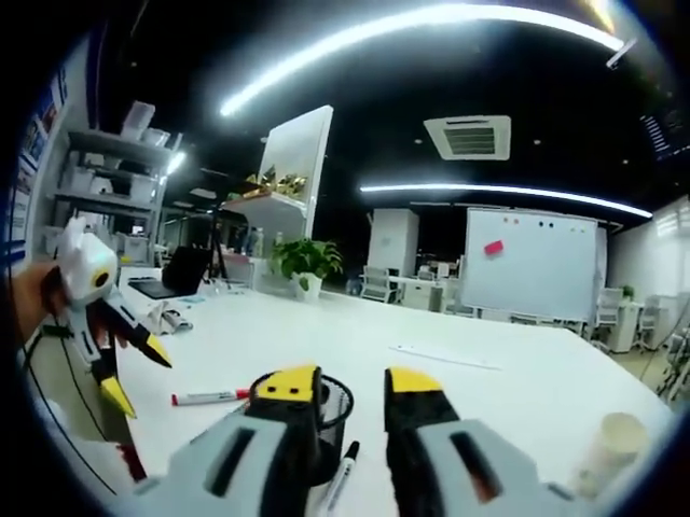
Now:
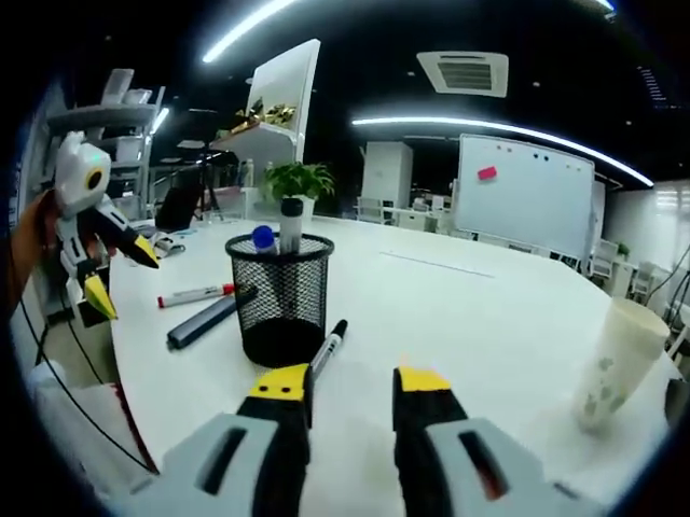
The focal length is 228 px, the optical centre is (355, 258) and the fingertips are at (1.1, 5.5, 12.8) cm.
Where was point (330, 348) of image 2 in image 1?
[346, 472]
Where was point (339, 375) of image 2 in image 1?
[354, 493]
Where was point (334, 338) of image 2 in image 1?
[349, 462]
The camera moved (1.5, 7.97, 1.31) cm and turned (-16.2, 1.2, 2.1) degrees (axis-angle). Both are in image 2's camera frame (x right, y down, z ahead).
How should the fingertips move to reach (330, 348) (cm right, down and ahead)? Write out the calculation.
Match in image 1: (346, 472)
Lens distortion: too large to triangulate
Depth by eye: about 18.1 cm
Right of the camera: about -2.1 cm
Down from the camera: about 7.6 cm
Offset = (right, down, depth) - fingertips = (-2.1, 7.6, 18.1) - (1.1, 5.5, 12.8) = (-3.2, 2.1, 5.3) cm
Between the fingers? no
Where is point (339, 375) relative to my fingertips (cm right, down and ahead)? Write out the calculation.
Match in image 1: (354, 493)
Lens distortion: too large to triangulate
Depth by eye: about 16.5 cm
Right of the camera: about -1.3 cm
Down from the camera: about 9.4 cm
Offset = (right, down, depth) - fingertips = (-1.3, 9.4, 16.5) - (1.1, 5.5, 12.8) = (-2.4, 3.9, 3.7) cm
Between the fingers? no
